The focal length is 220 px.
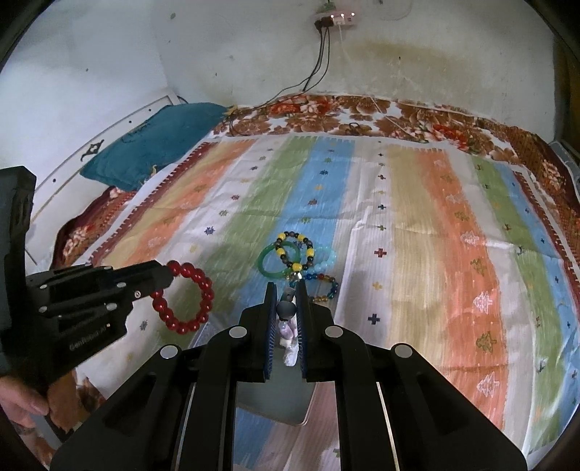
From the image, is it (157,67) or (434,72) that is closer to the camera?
(434,72)

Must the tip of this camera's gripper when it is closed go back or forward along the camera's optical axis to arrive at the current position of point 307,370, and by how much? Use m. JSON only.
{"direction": "back", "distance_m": 0.063}

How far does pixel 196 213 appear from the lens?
0.48 m

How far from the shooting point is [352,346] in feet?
0.23

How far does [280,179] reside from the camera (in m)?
0.53

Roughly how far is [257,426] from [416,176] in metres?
0.58

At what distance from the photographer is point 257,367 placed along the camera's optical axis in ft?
0.21

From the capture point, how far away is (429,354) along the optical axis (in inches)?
8.37

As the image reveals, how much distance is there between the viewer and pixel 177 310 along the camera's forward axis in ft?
1.00

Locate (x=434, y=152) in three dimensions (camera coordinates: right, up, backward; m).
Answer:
(0.447, 0.261, -0.544)

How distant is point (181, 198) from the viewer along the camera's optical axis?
548mm

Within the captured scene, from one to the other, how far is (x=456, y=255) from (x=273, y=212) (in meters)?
0.36

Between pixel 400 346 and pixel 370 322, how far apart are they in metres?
0.22

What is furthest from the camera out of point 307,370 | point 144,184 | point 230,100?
point 230,100

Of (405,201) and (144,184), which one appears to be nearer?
(405,201)

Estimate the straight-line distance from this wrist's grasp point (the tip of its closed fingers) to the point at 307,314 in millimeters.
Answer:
39

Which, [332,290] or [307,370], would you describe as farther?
[332,290]

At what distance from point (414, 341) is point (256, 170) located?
52.9 cm

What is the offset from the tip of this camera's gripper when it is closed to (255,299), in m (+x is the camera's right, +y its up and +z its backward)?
(-0.052, -0.055, -0.186)

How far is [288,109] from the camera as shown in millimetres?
862

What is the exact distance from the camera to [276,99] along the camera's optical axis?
0.90 metres

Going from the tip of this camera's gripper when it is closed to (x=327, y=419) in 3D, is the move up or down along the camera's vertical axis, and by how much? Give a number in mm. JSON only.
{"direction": "down", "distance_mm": 163}

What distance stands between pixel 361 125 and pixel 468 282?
640 mm

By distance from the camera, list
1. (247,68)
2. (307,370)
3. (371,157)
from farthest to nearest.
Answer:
(247,68) > (371,157) > (307,370)

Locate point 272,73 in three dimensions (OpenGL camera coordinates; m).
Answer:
(-0.079, 0.744, -0.814)

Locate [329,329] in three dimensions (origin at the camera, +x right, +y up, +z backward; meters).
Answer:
(0.015, -0.035, -0.079)

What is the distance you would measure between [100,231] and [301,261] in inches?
24.84
